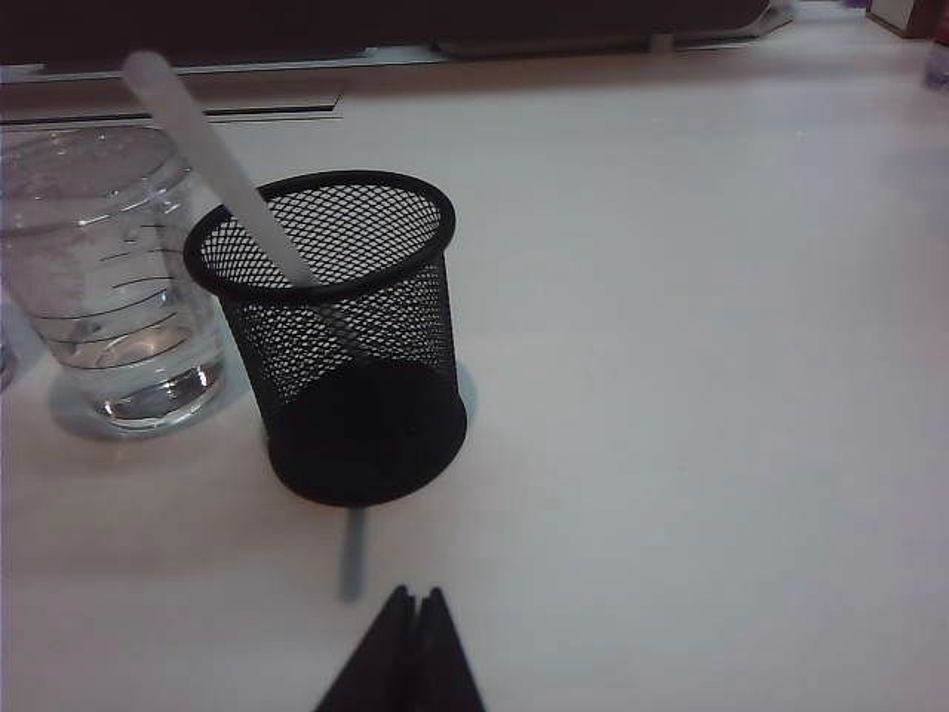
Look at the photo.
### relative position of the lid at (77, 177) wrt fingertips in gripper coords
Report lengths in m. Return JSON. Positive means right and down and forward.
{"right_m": -0.141, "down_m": -0.008, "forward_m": 0.176}

